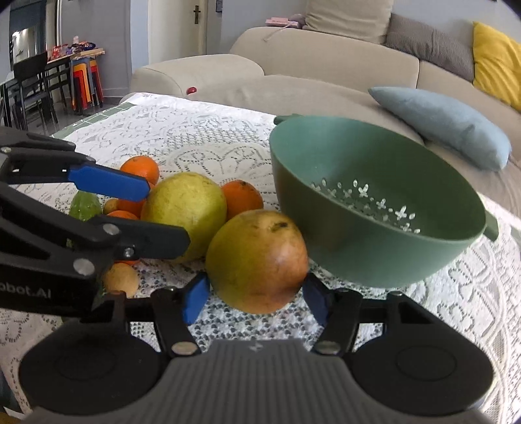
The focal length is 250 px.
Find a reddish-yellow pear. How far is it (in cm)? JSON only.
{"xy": [257, 261], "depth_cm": 11.5}
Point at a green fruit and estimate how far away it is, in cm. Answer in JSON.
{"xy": [84, 205], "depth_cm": 17.8}
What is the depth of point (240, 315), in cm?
15.7
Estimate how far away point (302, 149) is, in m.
0.247
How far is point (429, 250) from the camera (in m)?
0.110
